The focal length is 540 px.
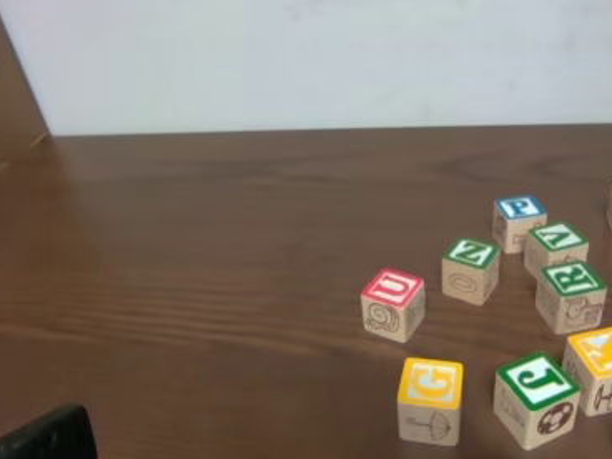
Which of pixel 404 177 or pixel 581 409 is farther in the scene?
pixel 404 177

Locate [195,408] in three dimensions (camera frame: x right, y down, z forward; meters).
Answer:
(-0.062, 0.102, 0.310)

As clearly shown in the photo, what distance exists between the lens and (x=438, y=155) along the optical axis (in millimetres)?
533

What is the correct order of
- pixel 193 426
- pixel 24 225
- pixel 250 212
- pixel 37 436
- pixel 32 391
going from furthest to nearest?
1. pixel 24 225
2. pixel 250 212
3. pixel 32 391
4. pixel 193 426
5. pixel 37 436

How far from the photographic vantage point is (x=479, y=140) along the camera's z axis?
1.802 feet

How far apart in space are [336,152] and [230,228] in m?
0.162

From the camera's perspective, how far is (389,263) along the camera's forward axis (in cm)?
39.6

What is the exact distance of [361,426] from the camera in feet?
0.922

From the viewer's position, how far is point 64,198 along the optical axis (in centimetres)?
56.9

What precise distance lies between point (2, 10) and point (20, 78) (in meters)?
0.075

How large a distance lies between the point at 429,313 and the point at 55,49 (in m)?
0.548

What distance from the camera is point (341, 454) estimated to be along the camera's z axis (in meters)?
0.269

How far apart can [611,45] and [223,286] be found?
1.429 feet

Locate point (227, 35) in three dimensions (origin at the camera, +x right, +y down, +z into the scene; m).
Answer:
(-0.083, -0.208, 0.596)

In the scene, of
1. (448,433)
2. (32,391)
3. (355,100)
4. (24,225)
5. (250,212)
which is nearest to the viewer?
(448,433)

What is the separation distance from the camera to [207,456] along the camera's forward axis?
0.281 meters

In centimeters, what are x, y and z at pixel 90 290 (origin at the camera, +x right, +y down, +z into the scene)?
(-16.2, 4.7, 42.5)

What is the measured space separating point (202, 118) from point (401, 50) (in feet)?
0.817

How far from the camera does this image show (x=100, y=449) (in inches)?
11.65

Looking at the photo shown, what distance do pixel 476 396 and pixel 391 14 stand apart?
402 millimetres

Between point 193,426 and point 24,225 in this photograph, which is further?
point 24,225

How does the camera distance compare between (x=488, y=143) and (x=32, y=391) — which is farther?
(x=488, y=143)

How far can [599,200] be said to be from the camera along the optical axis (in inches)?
16.75
